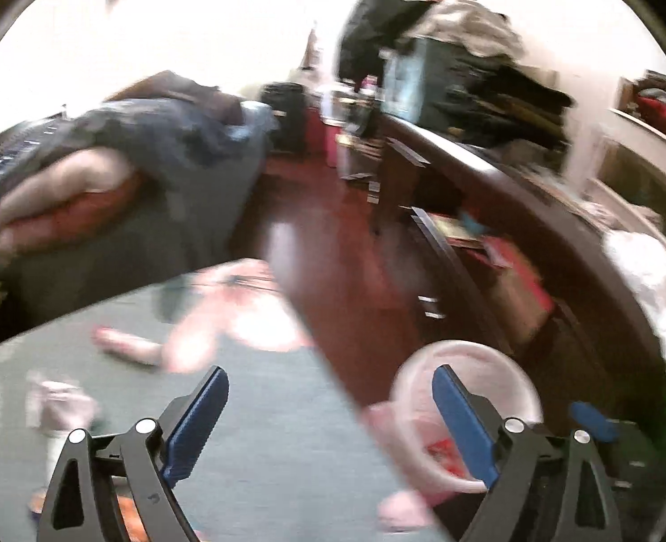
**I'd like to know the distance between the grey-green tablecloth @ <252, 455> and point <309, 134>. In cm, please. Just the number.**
270.2

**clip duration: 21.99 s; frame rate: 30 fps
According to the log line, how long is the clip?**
The clip lasts 21.99 seconds.

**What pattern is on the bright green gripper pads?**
The gripper pads are blue, not green, and look plain.

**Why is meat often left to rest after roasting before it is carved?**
Resting helps the meat hold on to its juices, so less runs out when it is cut.

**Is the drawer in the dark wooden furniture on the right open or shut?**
Open, with things inside

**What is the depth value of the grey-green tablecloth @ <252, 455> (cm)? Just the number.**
16.3

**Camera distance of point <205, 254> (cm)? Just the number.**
75.1

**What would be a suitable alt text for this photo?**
A gripper reaches over a cloth-covered table in a cluttered room with a dark wooden floor and piles of clothes.

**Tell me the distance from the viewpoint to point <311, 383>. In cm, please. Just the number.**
21.9

